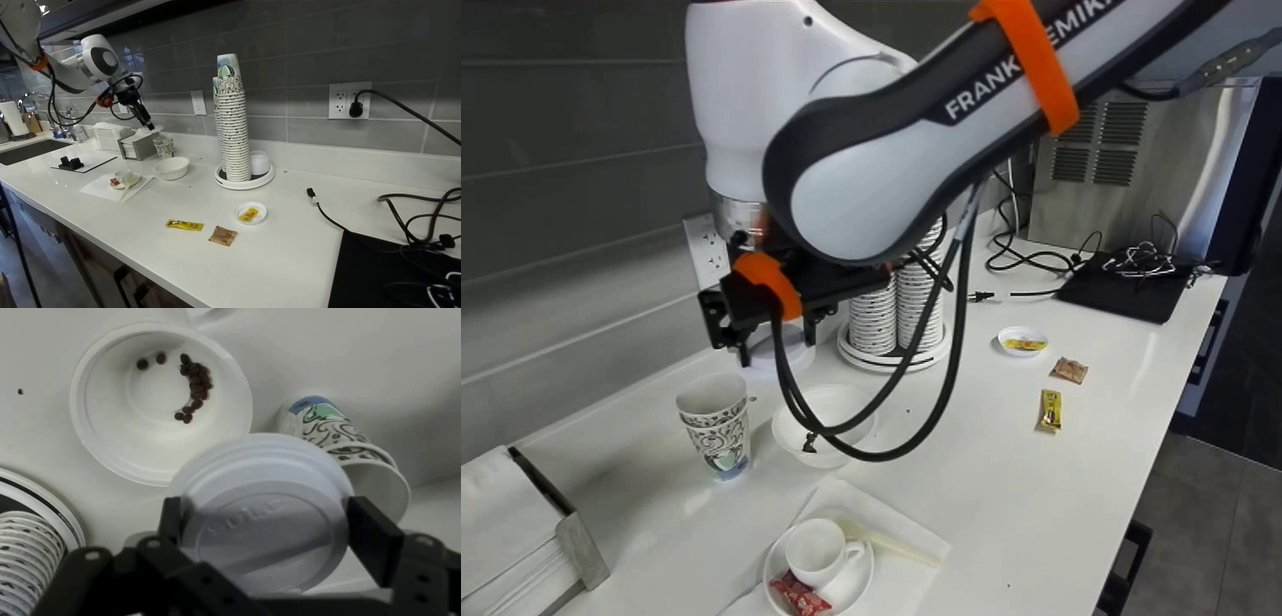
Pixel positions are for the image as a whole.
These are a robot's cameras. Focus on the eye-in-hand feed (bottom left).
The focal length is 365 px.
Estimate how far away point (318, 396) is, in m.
0.35
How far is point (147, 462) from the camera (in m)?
0.35
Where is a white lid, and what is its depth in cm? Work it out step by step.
Location: (265, 499)
Edge pixels: (189, 461), (342, 557)
Size in the image = √((342 - 189)² + (557 - 461)²) = 181 px
True size ≈ 8.1 cm
Depth = focal length × true size / size in the image = 365 × 8.1 / 181 = 16.3 cm
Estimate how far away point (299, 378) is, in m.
0.34
